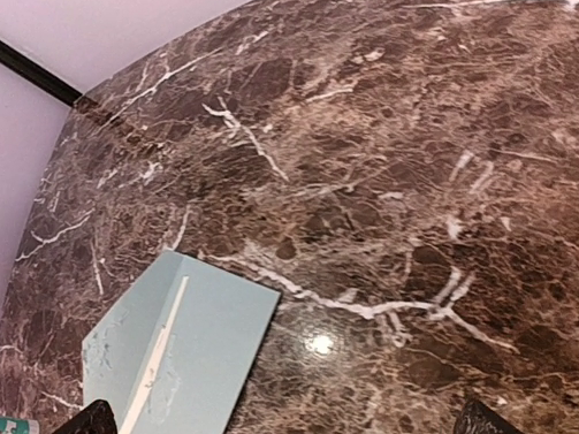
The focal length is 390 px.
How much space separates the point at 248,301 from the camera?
271mm

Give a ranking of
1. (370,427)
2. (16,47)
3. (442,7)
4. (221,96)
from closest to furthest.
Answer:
(370,427) < (442,7) < (221,96) < (16,47)

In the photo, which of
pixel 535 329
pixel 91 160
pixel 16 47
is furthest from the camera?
pixel 16 47

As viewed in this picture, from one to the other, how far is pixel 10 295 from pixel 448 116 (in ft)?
2.271

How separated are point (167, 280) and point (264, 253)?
0.096 m

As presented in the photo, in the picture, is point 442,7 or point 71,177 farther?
point 71,177

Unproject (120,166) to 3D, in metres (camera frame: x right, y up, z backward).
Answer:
(-0.213, 0.065, -0.465)

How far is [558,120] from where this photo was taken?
0.647 feet

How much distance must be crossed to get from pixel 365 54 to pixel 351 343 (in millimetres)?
226

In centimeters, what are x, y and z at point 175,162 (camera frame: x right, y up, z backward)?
(-11.7, 5.6, -39.1)

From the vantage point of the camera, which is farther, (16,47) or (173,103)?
(16,47)

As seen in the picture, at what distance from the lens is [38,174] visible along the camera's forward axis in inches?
26.65

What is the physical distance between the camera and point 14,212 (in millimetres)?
629

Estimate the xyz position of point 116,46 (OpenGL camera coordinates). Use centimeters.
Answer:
(-30.0, 29.9, -60.2)

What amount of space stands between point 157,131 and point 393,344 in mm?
361

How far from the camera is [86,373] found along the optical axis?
0.347 metres

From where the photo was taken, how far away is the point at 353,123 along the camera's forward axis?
28.3cm

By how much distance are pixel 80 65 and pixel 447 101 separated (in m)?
0.694

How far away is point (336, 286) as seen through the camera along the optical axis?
0.240 meters

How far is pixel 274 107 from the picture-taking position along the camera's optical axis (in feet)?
1.112

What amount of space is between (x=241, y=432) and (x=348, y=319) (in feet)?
0.346

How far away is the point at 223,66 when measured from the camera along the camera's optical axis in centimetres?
41.7
